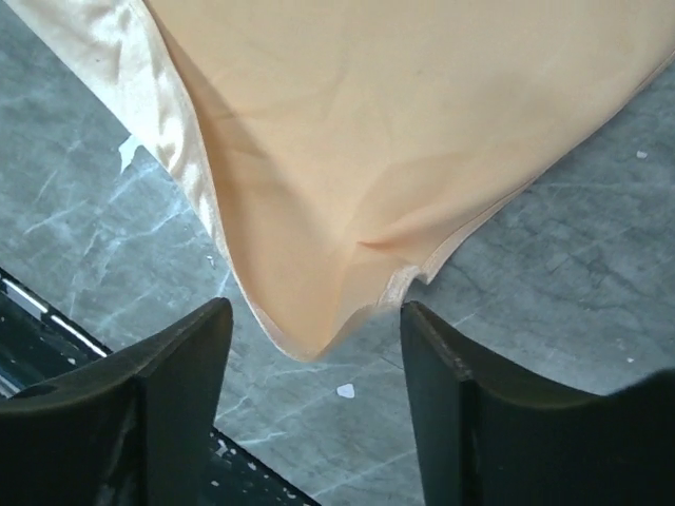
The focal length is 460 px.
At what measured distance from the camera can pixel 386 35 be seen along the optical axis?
0.209 metres

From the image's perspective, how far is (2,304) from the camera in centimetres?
28.8

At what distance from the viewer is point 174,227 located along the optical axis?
0.828ft

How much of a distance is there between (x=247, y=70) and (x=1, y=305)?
0.721ft

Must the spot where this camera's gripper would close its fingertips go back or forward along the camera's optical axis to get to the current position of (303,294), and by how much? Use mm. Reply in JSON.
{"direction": "forward", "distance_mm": 95}

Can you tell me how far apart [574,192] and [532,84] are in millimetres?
52

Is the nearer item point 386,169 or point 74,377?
point 74,377

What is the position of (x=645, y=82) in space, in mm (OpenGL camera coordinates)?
(130, 72, -192)

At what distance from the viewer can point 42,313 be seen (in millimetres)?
283

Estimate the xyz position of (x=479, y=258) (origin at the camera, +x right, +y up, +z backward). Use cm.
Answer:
(6.9, -0.3, -22.2)

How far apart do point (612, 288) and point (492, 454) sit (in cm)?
17.9

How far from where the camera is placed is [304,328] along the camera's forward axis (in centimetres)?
24.9

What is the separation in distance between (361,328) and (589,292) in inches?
4.38

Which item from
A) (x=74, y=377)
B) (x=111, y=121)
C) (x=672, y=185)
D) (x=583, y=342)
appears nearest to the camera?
(x=74, y=377)

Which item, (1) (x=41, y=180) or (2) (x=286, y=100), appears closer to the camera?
(2) (x=286, y=100)

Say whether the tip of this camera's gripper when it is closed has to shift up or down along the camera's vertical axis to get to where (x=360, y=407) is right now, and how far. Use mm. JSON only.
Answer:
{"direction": "down", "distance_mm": 67}

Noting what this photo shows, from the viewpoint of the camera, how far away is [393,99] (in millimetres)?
214

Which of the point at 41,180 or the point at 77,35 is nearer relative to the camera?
the point at 77,35

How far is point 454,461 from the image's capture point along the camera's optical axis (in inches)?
3.49

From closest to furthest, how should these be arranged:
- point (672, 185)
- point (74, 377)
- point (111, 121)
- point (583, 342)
point (74, 377)
point (672, 185)
point (583, 342)
point (111, 121)

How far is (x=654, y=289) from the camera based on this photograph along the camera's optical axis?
0.209 m

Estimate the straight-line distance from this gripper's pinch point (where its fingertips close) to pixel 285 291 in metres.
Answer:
0.099

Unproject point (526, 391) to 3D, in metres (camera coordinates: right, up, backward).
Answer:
(0.029, -0.022, -0.071)

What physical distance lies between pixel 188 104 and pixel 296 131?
0.196 ft

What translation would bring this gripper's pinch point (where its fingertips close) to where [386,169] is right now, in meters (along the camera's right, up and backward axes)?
(0.031, 0.059, -0.073)

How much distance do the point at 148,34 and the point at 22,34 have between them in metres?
0.078

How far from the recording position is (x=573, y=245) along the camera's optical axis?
8.35 inches
